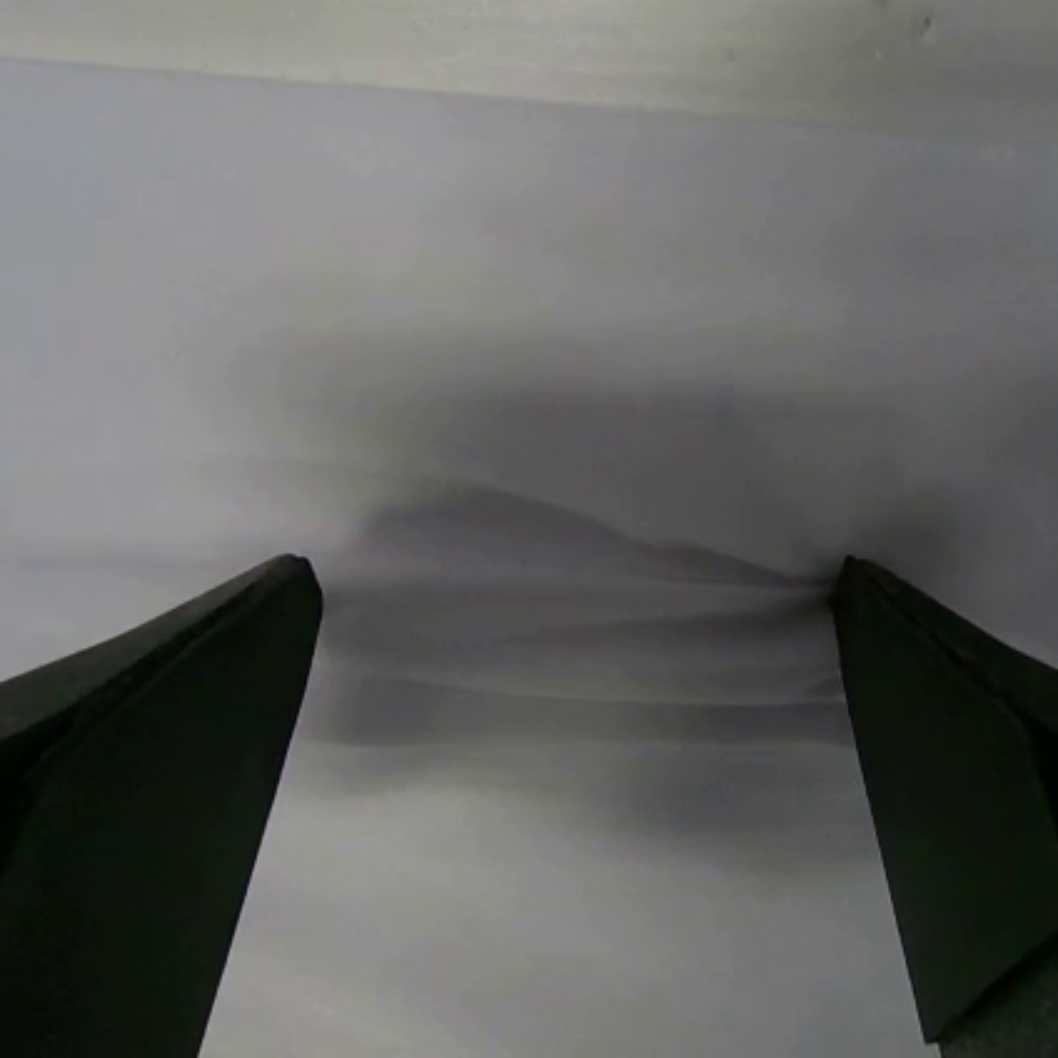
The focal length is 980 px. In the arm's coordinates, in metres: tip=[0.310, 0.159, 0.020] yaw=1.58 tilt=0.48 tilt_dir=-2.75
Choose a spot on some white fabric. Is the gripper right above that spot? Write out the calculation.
White fabric: at (575, 383)
Going straight down, the gripper lands at: (588, 555)
Offset right in the image ≈ -0.002 m
Offset up in the image ≈ 0.029 m
Image right, in the arm's axes = (cos(yaw), sin(yaw)) = (cos(1.58), sin(1.58)) = (-0.009, 1.000)
Image up, in the arm's axes = (-sin(yaw), cos(yaw)) = (-1.000, -0.009)
Move = offset right × image right + offset up × image up = -0.002 × (-0.009, 1.000) + 0.029 × (-1.000, -0.009) = (-0.029, -0.002) m
New position = tip + move = (0.310, 0.159) + (-0.029, -0.002) = (0.281, 0.157) m
Length of the move = √((-0.029)² + (-0.002)²) = 0.029 m
Lined up (within 0.02 m)? 0.029 ≥ 0.02, so no
